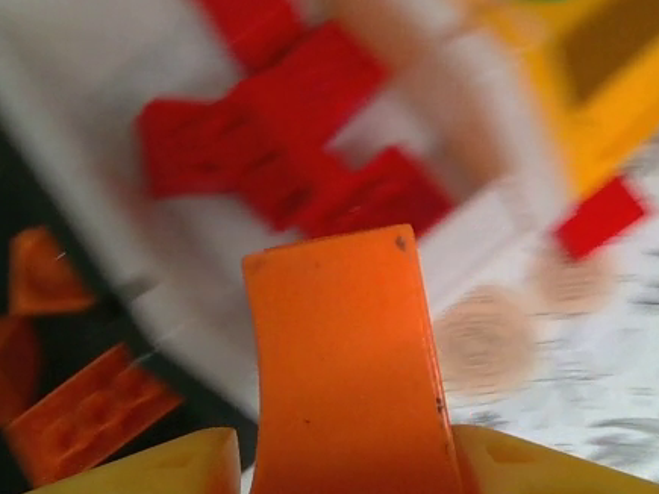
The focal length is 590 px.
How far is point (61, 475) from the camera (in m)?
0.210
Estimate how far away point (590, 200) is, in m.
0.207
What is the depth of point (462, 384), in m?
0.219
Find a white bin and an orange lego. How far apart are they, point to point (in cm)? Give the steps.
White bin: pixel (73, 25), depth ≈ 22.0 cm
Orange lego: pixel (109, 402), depth ≈ 21.2 cm
Difference across the image ≈ 14.0 cm
Depth difference = 22.0 - 21.2 = 0.8 cm
Total distance = sqrt(difference across the image^2 + depth difference^2) = sqrt(14.0^2 + 0.8^2) = 14.0 cm
